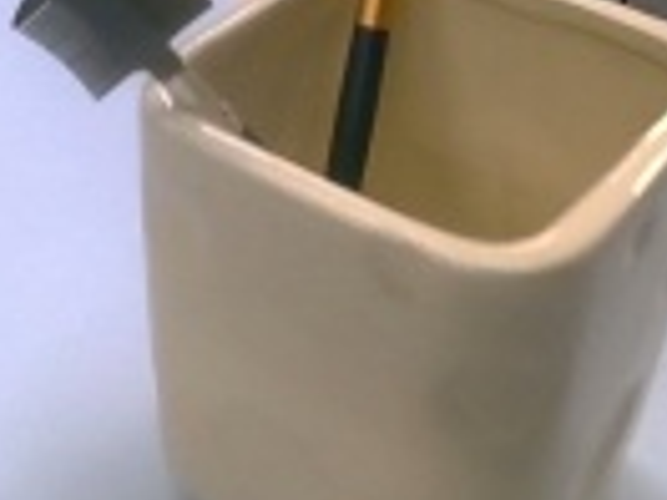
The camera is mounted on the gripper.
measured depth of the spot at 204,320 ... 20.4cm
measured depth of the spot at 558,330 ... 17.5cm
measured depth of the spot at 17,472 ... 25.9cm
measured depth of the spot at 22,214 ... 32.8cm
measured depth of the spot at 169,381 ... 22.7cm
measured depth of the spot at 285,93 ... 22.9cm
